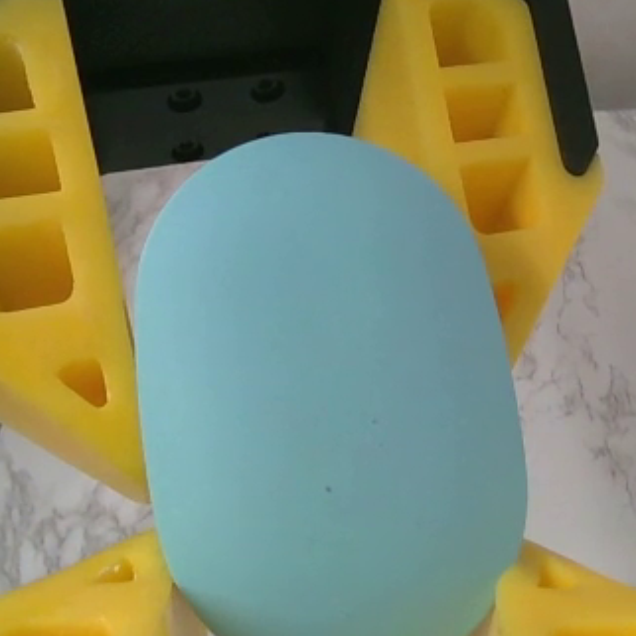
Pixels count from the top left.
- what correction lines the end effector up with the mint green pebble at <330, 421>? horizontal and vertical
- left: 0 mm; up: 26 mm
